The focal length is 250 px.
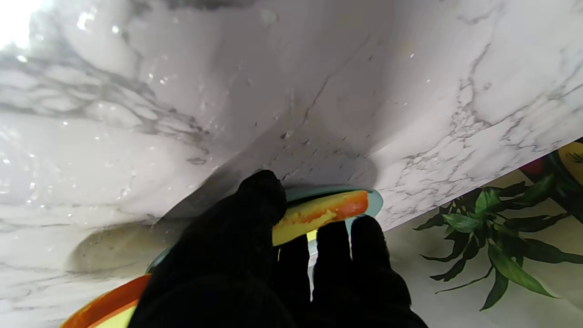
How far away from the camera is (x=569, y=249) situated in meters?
0.485

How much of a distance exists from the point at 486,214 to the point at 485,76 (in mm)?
619

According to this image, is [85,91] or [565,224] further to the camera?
[565,224]

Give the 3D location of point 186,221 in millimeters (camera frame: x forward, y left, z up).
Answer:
(150, 60, -29)

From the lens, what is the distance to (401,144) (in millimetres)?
163

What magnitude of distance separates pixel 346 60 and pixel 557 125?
1.030 ft

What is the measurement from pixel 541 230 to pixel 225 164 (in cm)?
71.4

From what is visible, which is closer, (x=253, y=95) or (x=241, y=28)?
(x=241, y=28)

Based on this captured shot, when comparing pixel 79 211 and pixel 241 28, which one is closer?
pixel 241 28

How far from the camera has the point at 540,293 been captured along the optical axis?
0.482m

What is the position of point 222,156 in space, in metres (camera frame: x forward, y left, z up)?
(0.110, 0.028, 0.008)

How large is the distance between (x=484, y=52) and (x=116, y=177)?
16.8 cm

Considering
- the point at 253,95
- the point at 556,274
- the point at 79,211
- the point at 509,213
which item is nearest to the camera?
the point at 253,95

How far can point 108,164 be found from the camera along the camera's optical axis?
91mm

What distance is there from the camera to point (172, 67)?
7.0cm

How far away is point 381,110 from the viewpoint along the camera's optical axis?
0.402 feet

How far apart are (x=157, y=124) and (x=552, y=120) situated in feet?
1.112

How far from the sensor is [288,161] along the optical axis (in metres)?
0.133

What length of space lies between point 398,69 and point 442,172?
7.66 inches

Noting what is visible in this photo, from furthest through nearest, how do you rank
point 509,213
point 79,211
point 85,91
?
point 509,213 > point 79,211 > point 85,91

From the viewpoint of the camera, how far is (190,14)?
6.0 cm

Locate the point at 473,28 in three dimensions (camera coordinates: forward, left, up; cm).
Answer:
(9.6, -7.4, 5.7)

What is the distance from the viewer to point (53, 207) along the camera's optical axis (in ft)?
0.330
